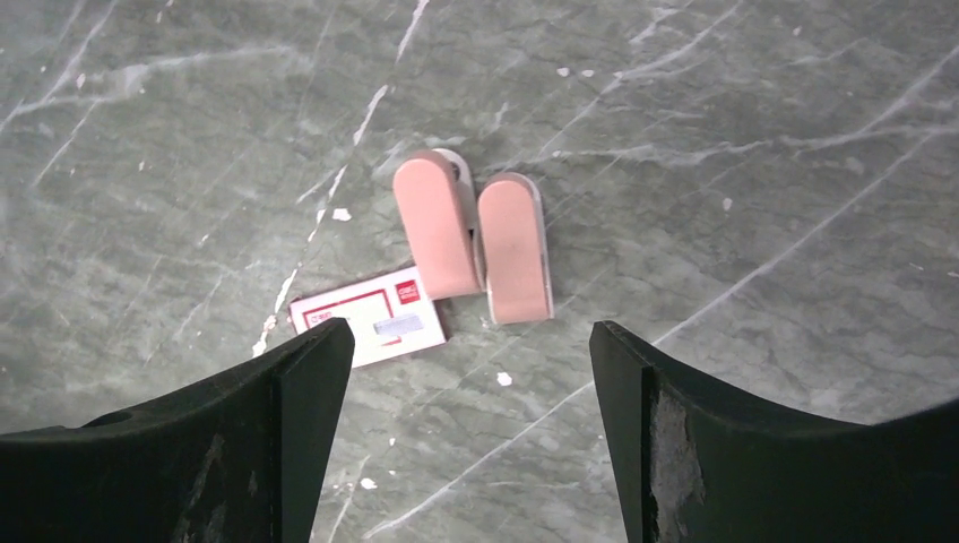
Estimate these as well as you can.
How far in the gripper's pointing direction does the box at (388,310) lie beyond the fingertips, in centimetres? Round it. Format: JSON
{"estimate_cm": 5}

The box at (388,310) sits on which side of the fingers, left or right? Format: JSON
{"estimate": "left"}

